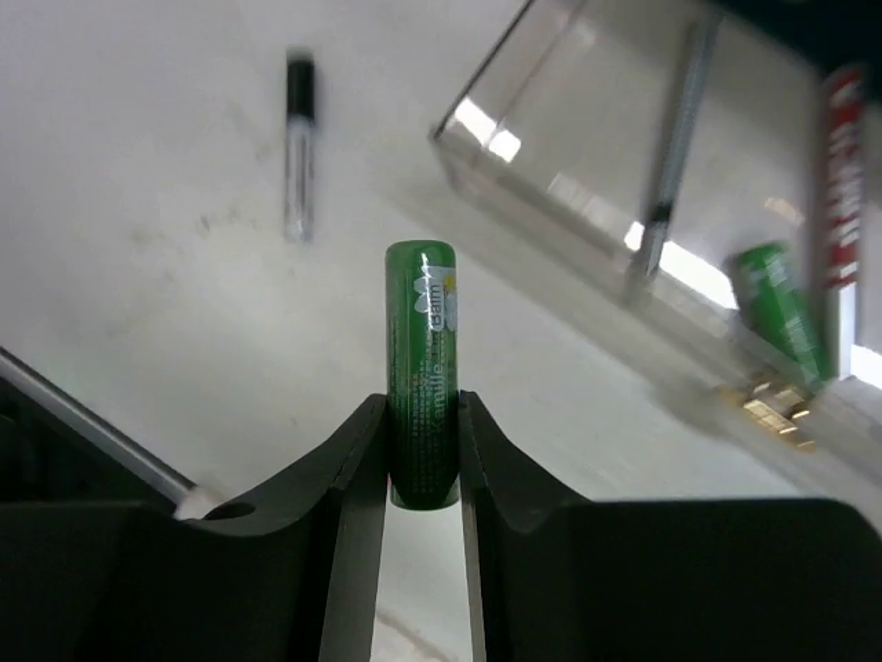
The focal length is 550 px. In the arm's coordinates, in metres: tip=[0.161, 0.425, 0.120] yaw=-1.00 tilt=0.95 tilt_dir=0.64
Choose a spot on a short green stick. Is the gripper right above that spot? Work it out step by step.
Short green stick: pixel (421, 346)
Spot straight below the gripper: (424, 405)
Error right in the image: about 0.001 m
Error up in the image: about 0.015 m
Image right, in the arm's axes = (cos(yaw), sin(yaw)) = (cos(-1.00), sin(-1.00)) = (0.540, -0.841)
Image up, in the arm's axes = (-sin(yaw), cos(yaw)) = (0.841, 0.540)
Move = error right * image right + error up * image up = 0.001 * (0.540, -0.841) + 0.015 * (0.841, 0.540) = (0.013, 0.007) m
Target = tip + move = (0.161, 0.425) + (0.013, 0.007) = (0.174, 0.432) m
Length of the move = sqrt(0.013^2 + 0.007^2) = 0.015 m
Lined up (within 0.02 m)? 0.015 < 0.02, so yes
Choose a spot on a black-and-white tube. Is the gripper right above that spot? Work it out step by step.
Black-and-white tube: pixel (299, 145)
Spot straight below the gripper: (424, 405)
Error right in the image: about -0.076 m
Error up in the image: about 0.122 m
Image right, in the arm's axes = (cos(yaw), sin(yaw)) = (cos(-1.00), sin(-1.00)) = (0.540, -0.841)
Image up, in the arm's axes = (-sin(yaw), cos(yaw)) = (0.841, 0.540)
Move = error right * image right + error up * image up = -0.076 * (0.540, -0.841) + 0.122 * (0.841, 0.540) = (0.062, 0.130) m
Target = tip + move = (0.161, 0.425) + (0.062, 0.130) = (0.223, 0.555) m
Length of the move = sqrt(0.062^2 + 0.130^2) = 0.144 m
Lined up (within 0.02 m)? 0.144 >= 0.02, so no
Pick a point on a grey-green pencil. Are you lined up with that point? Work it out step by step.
Grey-green pencil: pixel (671, 157)
Spot straight below the gripper: (424, 405)
Error right in the image: about 0.102 m
Error up in the image: about 0.107 m
Image right, in the arm's axes = (cos(yaw), sin(yaw)) = (cos(-1.00), sin(-1.00)) = (0.540, -0.841)
Image up, in the arm's axes = (-sin(yaw), cos(yaw)) = (0.841, 0.540)
Move = error right * image right + error up * image up = 0.102 * (0.540, -0.841) + 0.107 * (0.841, 0.540) = (0.145, -0.028) m
Target = tip + move = (0.161, 0.425) + (0.145, -0.028) = (0.306, 0.397) m
Length of the move = sqrt(0.145^2 + (-0.028)^2) = 0.148 m
Lined up (within 0.02 m)? 0.148 >= 0.02, so no
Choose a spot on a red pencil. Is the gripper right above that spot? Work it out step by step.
Red pencil: pixel (839, 181)
Spot straight below the gripper: (424, 405)
Error right in the image: about 0.175 m
Error up in the image: about 0.093 m
Image right, in the arm's axes = (cos(yaw), sin(yaw)) = (cos(-1.00), sin(-1.00)) = (0.540, -0.841)
Image up, in the arm's axes = (-sin(yaw), cos(yaw)) = (0.841, 0.540)
Move = error right * image right + error up * image up = 0.175 * (0.540, -0.841) + 0.093 * (0.841, 0.540) = (0.173, -0.097) m
Target = tip + move = (0.161, 0.425) + (0.173, -0.097) = (0.334, 0.328) m
Length of the move = sqrt(0.173^2 + (-0.097)^2) = 0.198 m
Lined up (within 0.02 m)? 0.198 >= 0.02, so no
